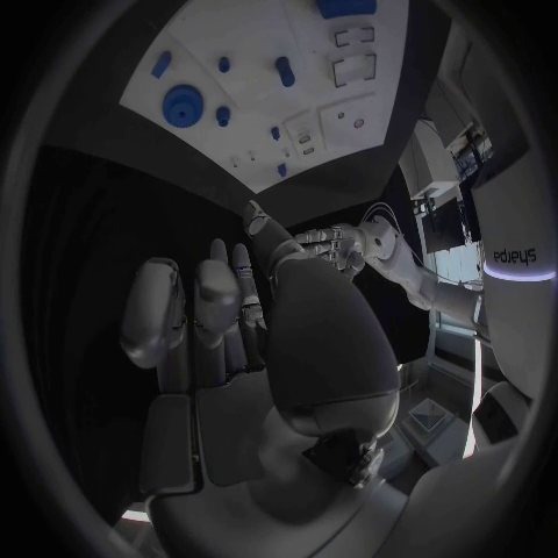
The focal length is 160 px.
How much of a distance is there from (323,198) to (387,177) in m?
0.261

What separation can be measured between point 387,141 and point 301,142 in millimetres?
242

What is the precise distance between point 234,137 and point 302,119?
0.131 metres

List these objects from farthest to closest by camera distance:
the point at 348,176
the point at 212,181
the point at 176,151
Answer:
the point at 348,176
the point at 212,181
the point at 176,151

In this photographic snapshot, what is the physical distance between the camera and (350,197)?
581mm

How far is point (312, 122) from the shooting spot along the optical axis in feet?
0.774

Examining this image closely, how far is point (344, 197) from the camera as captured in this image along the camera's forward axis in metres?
0.574

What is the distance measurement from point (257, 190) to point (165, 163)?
10.25 inches

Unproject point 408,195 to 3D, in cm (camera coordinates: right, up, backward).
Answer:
(116.4, 57.2, -98.9)

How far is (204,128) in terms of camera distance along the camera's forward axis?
0.205 metres

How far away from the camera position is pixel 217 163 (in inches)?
11.57

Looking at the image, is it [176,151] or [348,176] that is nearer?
[176,151]

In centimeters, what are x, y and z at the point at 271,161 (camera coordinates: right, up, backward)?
(-0.8, 22.3, -33.2)

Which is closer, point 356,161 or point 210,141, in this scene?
point 210,141

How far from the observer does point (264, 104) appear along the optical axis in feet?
0.620

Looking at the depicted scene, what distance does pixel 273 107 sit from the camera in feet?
0.656

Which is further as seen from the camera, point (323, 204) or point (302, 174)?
point (323, 204)

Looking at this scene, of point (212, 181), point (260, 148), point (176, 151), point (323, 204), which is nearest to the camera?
point (176, 151)

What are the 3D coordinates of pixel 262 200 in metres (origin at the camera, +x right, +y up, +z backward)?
(-0.042, 0.208, -0.498)

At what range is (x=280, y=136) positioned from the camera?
26.7 cm

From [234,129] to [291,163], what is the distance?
170 mm

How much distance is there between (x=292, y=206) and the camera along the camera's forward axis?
1.923 ft

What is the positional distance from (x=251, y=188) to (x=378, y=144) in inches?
14.32
